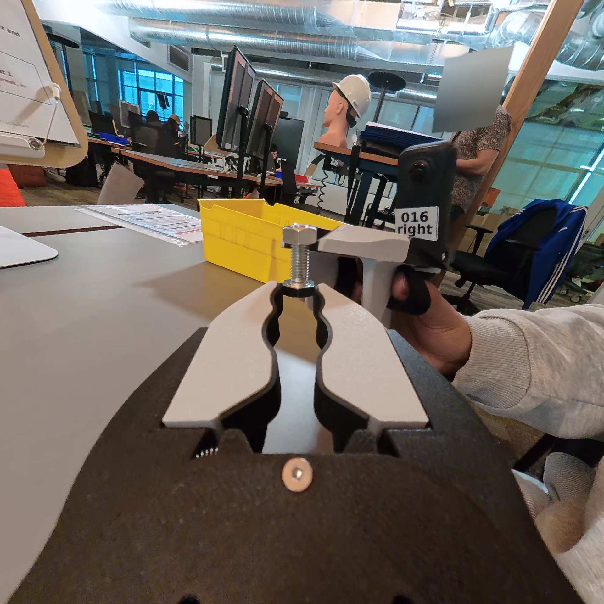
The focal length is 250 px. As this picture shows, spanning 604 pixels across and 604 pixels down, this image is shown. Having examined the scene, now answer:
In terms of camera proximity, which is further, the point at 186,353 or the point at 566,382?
the point at 566,382

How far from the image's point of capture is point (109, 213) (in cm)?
58.4

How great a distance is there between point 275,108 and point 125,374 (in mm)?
1568

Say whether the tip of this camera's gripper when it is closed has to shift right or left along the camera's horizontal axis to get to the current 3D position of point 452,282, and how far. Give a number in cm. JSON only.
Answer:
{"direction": "right", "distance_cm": 195.0}

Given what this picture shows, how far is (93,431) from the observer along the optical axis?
167 mm

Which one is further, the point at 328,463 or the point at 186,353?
the point at 186,353

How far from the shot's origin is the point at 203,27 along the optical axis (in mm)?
4762

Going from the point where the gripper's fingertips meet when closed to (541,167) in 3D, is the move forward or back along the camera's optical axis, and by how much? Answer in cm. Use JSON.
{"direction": "forward", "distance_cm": 466.3}

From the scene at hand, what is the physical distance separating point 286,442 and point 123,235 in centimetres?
49.6

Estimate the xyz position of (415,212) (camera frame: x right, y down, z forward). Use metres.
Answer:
(0.102, -0.080, 0.228)

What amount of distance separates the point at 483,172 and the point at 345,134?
1.047m

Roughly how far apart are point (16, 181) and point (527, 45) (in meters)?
6.042

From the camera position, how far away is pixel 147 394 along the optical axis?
70 mm

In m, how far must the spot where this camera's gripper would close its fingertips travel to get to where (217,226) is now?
0.311

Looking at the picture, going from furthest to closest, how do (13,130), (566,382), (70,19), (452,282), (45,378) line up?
(70,19), (452,282), (13,130), (566,382), (45,378)

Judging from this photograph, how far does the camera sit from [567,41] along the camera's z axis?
2.436 meters

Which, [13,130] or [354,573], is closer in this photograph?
[354,573]

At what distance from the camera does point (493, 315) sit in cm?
26.5

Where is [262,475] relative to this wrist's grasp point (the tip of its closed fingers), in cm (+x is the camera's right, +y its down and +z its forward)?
(-0.6, 4.3, -9.4)

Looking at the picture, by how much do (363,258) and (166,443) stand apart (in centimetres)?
12.1

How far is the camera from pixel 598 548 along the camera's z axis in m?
0.158

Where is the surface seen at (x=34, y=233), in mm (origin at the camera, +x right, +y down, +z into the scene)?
(-431, -110, 407)

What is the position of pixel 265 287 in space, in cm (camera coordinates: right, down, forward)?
(-1.7, -0.7, 11.9)

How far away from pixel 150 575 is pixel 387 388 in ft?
0.197

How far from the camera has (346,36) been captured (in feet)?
12.555

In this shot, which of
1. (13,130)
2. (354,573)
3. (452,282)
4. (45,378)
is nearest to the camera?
(354,573)

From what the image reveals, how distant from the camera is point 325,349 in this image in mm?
85
